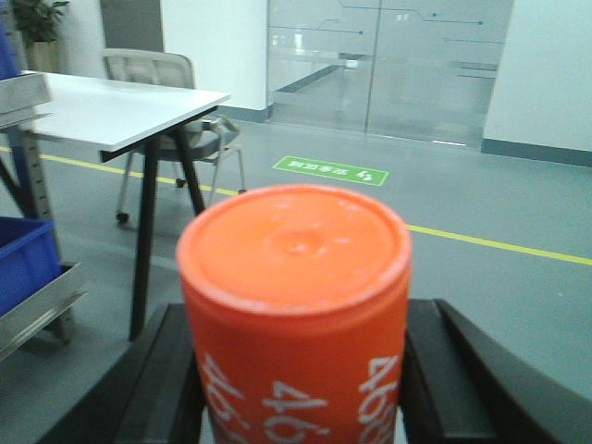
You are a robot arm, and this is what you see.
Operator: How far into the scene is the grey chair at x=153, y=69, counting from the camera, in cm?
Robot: 185.8 cm
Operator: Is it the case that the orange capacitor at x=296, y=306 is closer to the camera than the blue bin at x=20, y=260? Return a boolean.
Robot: true
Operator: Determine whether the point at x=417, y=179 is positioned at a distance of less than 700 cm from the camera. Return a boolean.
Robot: true
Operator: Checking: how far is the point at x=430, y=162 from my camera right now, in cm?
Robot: 319.4 cm
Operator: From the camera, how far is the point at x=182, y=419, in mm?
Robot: 78 mm
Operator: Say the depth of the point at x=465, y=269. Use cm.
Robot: 200.1 cm
